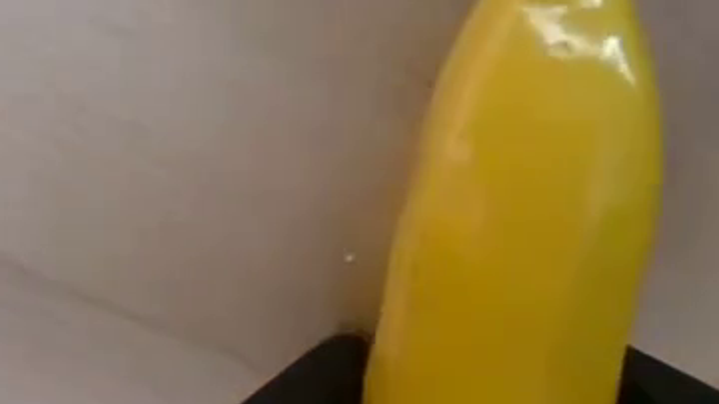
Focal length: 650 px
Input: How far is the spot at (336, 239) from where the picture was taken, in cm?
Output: Its depth is about 9.3 centimetres.
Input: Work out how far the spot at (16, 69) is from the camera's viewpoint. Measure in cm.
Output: I'd estimate 8.4 centimetres.
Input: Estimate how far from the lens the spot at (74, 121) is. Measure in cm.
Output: I'd say 8.7 centimetres.
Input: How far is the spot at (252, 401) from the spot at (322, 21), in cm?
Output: I get 4.8 centimetres.
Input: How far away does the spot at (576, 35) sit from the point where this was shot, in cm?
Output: Depth: 7.1 centimetres.
